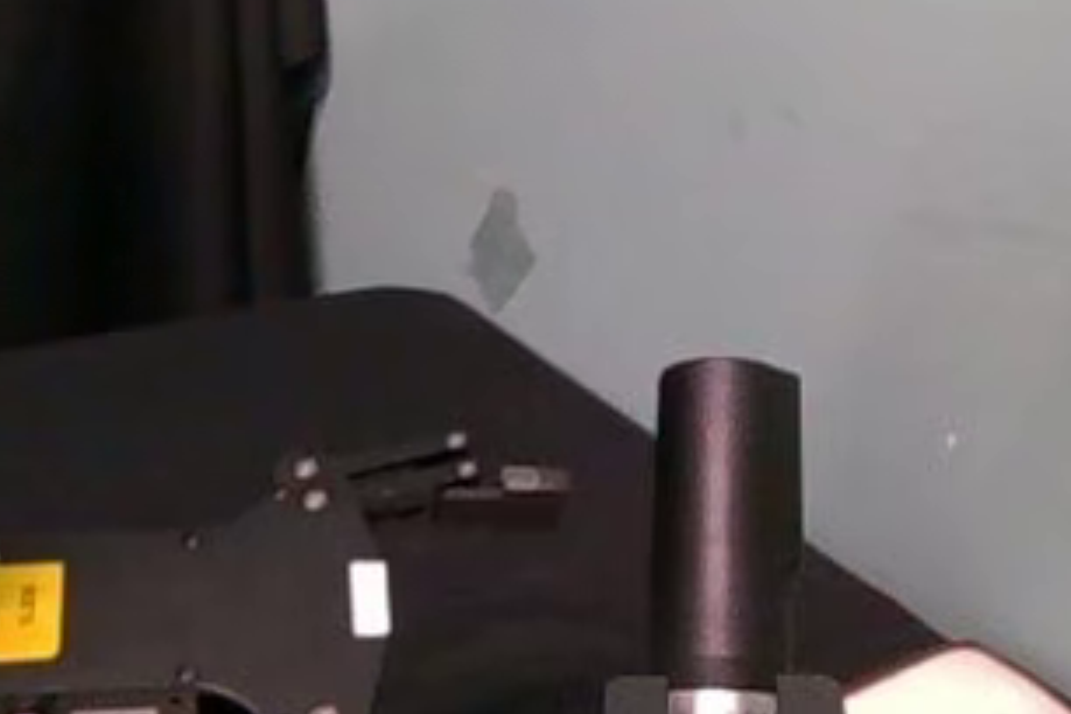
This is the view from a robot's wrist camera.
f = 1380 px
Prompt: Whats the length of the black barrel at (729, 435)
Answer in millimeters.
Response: around 41 mm

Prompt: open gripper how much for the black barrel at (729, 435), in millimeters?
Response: around 18 mm

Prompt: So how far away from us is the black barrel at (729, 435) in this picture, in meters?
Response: around 0.174 m

